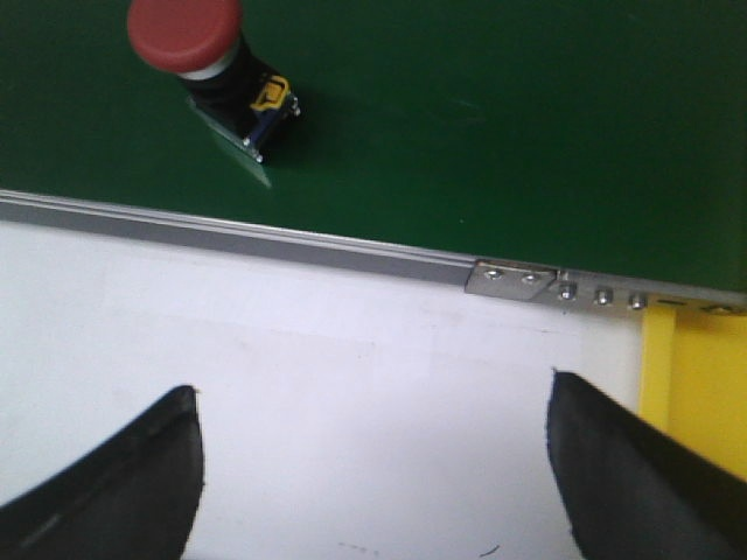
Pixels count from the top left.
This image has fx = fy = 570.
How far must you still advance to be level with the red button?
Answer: 0.098 m
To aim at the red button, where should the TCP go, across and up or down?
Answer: left 0.063 m and up 0.075 m
